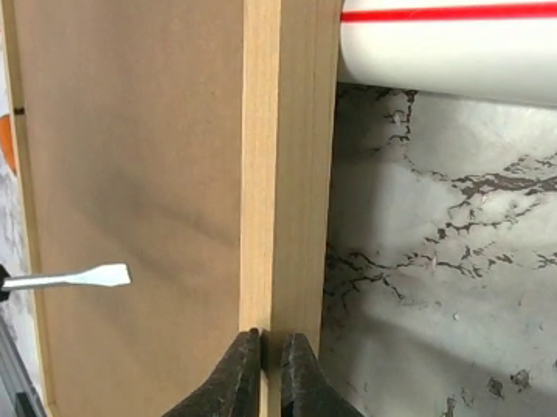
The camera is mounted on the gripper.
**Question:** How far back from the spot at pixel (211, 414) is the spot at pixel (264, 341) along the optical axis in inches? Number only.
**Answer:** 2.0

**Question:** Which of these two is further from the camera: the spot at pixel (120, 247), the spot at pixel (469, 400)?
**Answer:** spot at pixel (120, 247)

**Question:** I'm trying to tell which is farther from the camera, the spot at pixel (528, 290) or the spot at pixel (422, 107).
**Answer:** spot at pixel (422, 107)

